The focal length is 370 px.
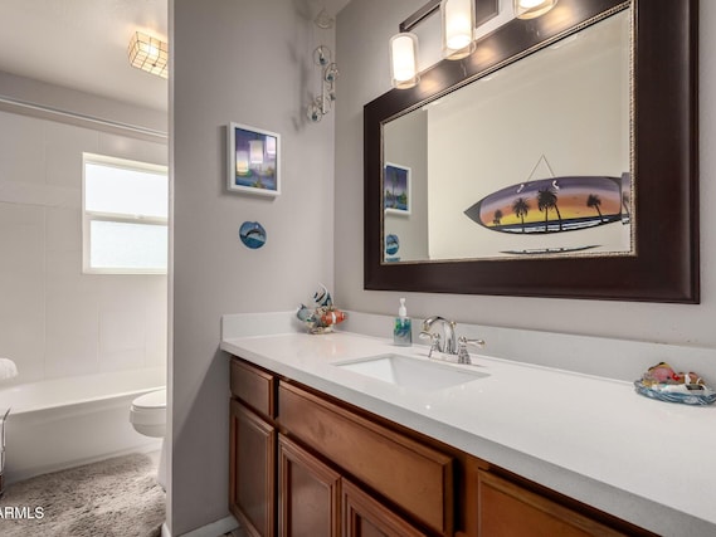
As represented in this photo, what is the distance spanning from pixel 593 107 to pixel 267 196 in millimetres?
1363

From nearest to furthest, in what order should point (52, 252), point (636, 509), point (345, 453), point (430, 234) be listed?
point (636, 509) < point (345, 453) < point (430, 234) < point (52, 252)

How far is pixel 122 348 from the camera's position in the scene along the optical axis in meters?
3.01

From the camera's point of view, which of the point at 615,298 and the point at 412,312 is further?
the point at 412,312

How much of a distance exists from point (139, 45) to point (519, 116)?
7.42 ft

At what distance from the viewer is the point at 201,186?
1.64 m

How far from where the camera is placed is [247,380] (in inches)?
58.6

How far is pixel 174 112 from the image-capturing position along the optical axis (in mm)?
1573

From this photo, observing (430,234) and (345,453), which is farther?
(430,234)

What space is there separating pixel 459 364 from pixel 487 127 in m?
0.82

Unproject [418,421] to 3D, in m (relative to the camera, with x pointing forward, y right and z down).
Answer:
(0.75, 0.12, 0.31)

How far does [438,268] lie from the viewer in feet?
4.74

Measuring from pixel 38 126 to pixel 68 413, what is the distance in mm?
2086

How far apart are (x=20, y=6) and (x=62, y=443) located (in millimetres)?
2487

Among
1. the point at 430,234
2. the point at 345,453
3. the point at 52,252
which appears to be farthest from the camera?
the point at 52,252

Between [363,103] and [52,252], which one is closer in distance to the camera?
[363,103]

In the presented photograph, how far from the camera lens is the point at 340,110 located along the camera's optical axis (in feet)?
6.57

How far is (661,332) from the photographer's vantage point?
0.90 m

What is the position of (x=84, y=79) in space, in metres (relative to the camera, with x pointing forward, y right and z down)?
(2.74, -2.03, -1.41)

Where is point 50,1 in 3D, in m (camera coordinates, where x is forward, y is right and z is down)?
(1.96, -1.64, -1.42)

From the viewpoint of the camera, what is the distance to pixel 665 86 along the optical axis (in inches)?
34.5

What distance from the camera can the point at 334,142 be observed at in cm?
205

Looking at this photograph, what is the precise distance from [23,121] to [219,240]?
88.7 inches
